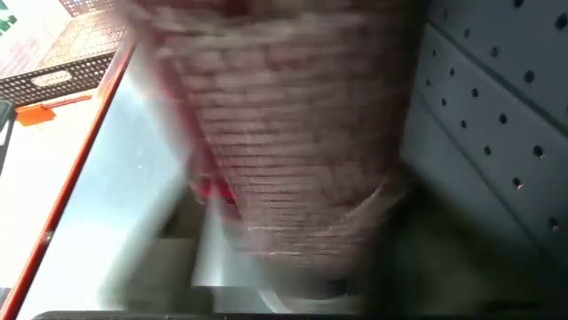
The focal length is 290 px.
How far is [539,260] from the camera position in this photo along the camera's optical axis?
147 millimetres

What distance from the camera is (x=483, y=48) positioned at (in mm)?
162

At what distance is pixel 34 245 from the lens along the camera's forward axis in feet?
0.662

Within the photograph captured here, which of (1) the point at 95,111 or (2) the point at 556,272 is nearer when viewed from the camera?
(2) the point at 556,272

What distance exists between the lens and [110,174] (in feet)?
0.779

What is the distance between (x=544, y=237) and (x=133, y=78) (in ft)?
1.259

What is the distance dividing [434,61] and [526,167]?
0.097 metres

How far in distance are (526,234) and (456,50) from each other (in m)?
0.115

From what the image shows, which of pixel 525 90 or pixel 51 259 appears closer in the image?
pixel 525 90

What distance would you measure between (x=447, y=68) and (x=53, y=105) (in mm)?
726

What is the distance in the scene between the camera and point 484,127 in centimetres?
17.1

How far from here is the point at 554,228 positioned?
0.454 ft

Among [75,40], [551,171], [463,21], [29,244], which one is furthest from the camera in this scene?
[75,40]

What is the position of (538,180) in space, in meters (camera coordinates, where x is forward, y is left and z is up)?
(0.143, -0.127, -0.011)

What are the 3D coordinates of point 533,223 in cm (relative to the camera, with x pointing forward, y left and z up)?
(14.9, -13.1, -3.3)

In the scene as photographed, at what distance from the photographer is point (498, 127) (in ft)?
0.527

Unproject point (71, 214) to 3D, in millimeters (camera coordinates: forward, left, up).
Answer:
(215, 157, -41)

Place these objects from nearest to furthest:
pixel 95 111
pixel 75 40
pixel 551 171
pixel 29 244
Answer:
pixel 551 171, pixel 29 244, pixel 95 111, pixel 75 40

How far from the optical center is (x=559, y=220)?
0.135m

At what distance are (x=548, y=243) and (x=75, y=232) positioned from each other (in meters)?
0.284

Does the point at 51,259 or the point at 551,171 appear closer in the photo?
the point at 551,171

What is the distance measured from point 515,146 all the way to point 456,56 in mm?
68

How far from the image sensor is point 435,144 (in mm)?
218
